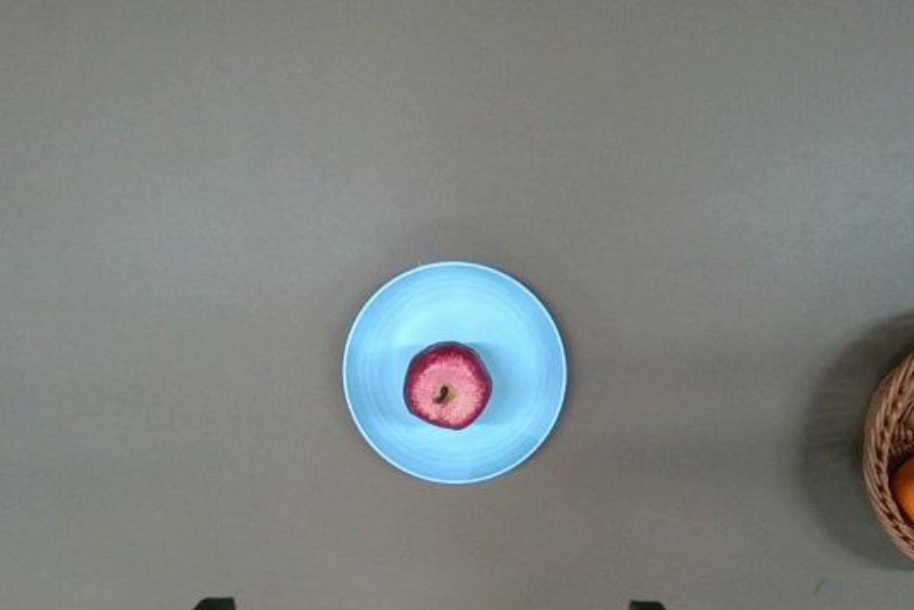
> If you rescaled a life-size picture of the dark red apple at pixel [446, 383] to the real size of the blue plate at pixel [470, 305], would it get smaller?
No
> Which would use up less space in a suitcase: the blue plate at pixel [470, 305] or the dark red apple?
The dark red apple
